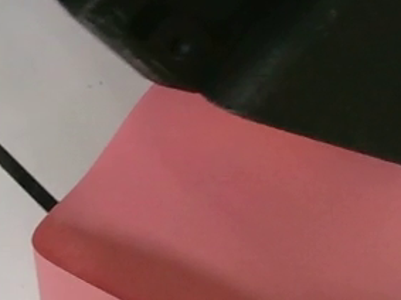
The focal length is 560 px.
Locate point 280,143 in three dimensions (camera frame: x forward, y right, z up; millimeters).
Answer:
(139, 19, 1)

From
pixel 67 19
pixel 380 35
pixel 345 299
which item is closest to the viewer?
pixel 380 35

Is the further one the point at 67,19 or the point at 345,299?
the point at 67,19

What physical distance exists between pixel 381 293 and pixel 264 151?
4.2cm

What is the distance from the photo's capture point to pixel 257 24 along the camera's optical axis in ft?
0.244

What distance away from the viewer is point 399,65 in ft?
0.257

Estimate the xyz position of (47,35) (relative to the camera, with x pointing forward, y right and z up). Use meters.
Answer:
(0.156, -0.043, 0.032)

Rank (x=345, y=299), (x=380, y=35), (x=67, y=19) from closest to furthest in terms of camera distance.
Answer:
1. (x=380, y=35)
2. (x=345, y=299)
3. (x=67, y=19)

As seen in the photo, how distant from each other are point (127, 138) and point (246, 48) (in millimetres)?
74

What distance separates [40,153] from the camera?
144mm

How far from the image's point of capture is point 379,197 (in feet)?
0.432

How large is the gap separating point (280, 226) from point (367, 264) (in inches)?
0.84

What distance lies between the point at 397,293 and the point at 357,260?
0.011m

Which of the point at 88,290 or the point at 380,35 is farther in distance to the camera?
the point at 88,290

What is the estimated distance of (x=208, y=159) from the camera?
13.9cm

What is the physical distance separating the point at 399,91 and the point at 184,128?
0.228 feet

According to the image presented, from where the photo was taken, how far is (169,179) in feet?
0.453

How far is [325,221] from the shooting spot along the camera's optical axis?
0.430 feet

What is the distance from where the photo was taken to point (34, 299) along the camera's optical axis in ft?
0.429

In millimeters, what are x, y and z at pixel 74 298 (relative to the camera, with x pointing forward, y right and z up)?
(129, -30, -35)

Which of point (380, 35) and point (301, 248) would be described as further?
point (301, 248)

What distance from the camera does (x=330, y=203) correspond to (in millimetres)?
132
